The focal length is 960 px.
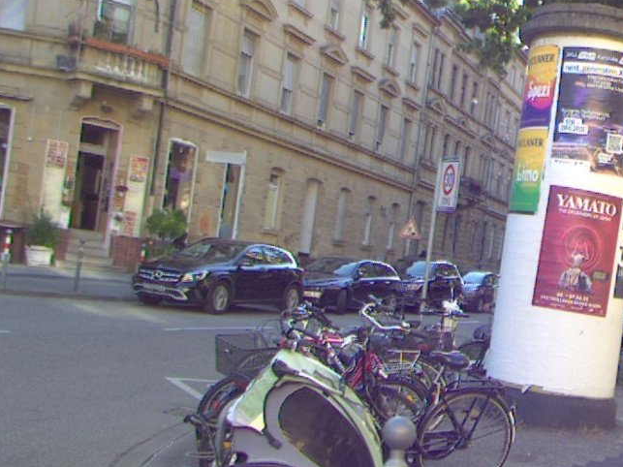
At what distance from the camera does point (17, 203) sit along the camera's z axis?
26.6m

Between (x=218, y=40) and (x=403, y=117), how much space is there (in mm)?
15392

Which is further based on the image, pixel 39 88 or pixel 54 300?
pixel 39 88

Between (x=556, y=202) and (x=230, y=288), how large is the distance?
11786 mm

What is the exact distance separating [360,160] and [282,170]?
6604 millimetres

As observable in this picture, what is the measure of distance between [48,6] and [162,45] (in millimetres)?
2798

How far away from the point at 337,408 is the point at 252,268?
16.0 meters

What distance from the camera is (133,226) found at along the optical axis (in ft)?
90.5

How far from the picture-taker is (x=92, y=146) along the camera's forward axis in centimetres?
2820

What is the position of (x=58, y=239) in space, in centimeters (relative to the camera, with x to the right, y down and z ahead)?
(-611, 22, 2637)

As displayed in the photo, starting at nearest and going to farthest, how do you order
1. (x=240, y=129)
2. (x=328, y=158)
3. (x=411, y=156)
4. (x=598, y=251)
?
(x=598, y=251) → (x=240, y=129) → (x=328, y=158) → (x=411, y=156)

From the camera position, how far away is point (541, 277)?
9469mm

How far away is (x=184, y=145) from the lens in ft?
95.8

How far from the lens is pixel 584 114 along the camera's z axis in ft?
30.8

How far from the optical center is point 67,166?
26.8 meters

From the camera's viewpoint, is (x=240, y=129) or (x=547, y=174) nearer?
(x=547, y=174)

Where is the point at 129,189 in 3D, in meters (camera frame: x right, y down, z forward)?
(-4.61, -1.08, 27.51)

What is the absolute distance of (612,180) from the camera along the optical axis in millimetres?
9401

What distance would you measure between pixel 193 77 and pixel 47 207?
5595mm

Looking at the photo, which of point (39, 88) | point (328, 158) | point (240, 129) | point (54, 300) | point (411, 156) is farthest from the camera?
point (411, 156)

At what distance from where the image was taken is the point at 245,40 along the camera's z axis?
31.8 metres

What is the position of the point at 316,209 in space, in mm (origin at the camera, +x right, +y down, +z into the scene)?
(306, -849, 37675)
